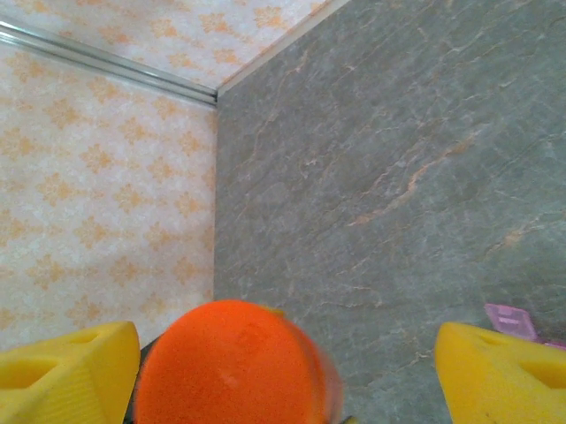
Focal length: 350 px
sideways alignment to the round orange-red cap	left: 1.6 cm
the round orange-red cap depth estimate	9.4 cm
